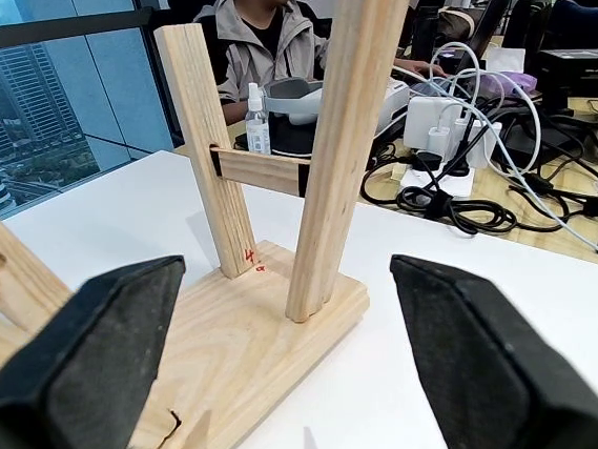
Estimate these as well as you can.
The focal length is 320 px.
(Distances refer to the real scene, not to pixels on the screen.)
The spot at column 254, row 434 and the spot at column 220, row 202 sit about 17 cm from each other.
The distance from the camera to the spot at column 254, row 111 minus the distance to the spot at column 351, row 1 comes out to 41 cm.
The spot at column 220, row 202 appears at a camera distance of 26 cm.
The distance from the camera to the spot at column 254, row 434 comes out to 21 cm.
Taking depth into account, the spot at column 355, row 175 and the spot at column 351, row 1 are 8 cm apart.
The spot at column 355, row 175 has a depth from the camera of 18 cm.
